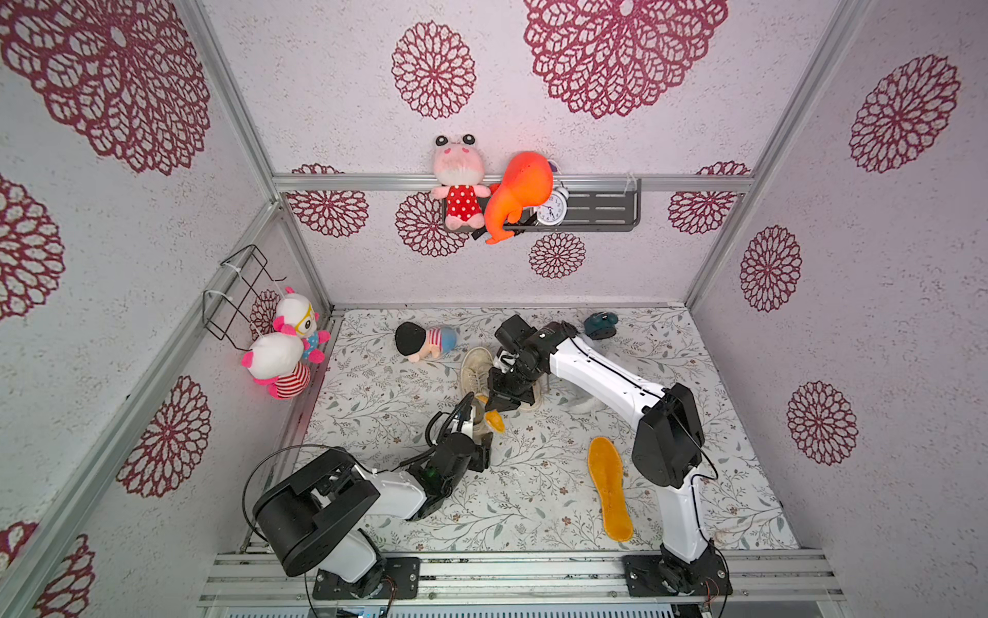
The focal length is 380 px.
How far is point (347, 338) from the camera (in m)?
1.15
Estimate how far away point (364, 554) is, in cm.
61.4
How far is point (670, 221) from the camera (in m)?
1.06
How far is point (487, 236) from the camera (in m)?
0.90
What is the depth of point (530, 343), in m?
0.66
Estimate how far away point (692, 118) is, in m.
0.85
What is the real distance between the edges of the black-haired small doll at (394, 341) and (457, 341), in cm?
17.3
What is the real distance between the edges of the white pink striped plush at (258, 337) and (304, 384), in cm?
15.6
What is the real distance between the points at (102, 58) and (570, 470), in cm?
108.2
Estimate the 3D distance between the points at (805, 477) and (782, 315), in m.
0.36
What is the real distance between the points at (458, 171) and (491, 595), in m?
0.88
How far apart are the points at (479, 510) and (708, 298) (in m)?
0.96
